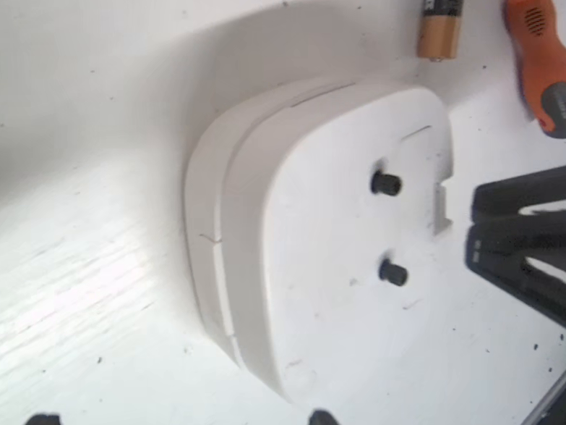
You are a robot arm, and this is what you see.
Farther one, point <544, 419> or point <319, 207>? Reply in plain English.
Answer: Point <544, 419>, I'd say.
Is point <229, 423> nearer the camera than point <98, 132> is?
Answer: no
For point <430, 75> and point <211, 279>, how much farther from the camera is the first? Report lengths in millimeters. Reply in plain English.
Answer: 81 millimetres more distance.
Give the 3D distance separating point <430, 75> and point <98, 132>. Report lengths in millimeters. Reply in plain English.
Answer: Roughly 158 millimetres.
Let me know the depth of point <245, 356>. Report lengths in millimeters. Reply in plain English.
Answer: Its depth is about 152 millimetres.
